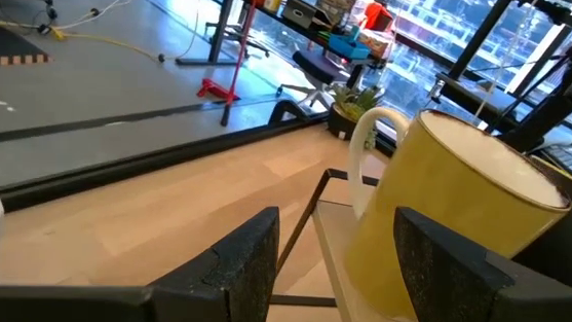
1. Say whether the point at (465, 308) sits closer to the lens than the point at (174, 62) does. True or false?
True.
2. What's the camera's distance to the point at (127, 18)?
3.27 metres.
3. In this picture, how far from the camera is the point at (96, 174)?
0.40 metres.
4. How far does the point at (87, 266) lie from the point of view of this shot?
0.32 metres.
